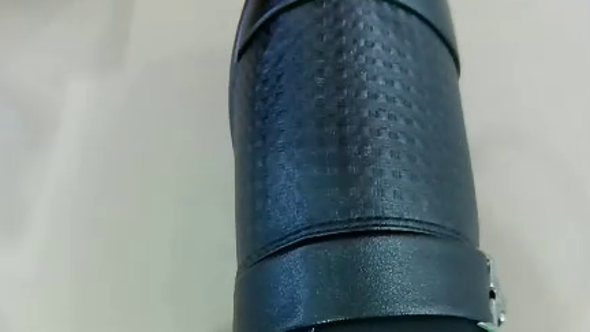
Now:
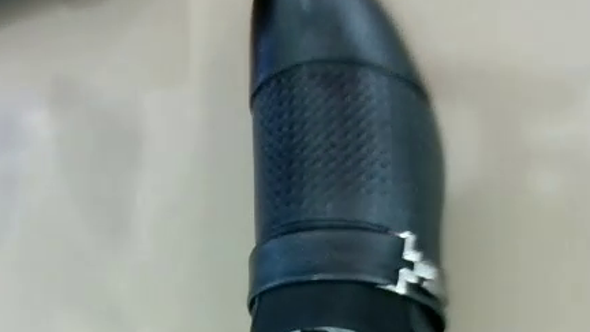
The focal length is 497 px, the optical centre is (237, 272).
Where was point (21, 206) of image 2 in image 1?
out of view
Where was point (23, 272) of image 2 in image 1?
out of view
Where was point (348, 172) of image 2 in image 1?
moved
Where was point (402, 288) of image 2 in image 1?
moved
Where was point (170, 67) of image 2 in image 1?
[102, 56]
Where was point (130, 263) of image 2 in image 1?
[25, 265]
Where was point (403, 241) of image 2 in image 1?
moved
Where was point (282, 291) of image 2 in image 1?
moved
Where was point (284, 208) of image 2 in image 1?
moved
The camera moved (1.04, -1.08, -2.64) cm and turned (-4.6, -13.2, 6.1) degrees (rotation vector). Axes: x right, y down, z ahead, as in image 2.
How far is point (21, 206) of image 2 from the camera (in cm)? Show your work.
Match in image 1: out of view, so can't triangulate
Estimated depth: about 34.6 cm
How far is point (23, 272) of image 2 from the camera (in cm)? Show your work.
Match in image 1: out of view, so can't triangulate
Estimated depth: about 36.3 cm
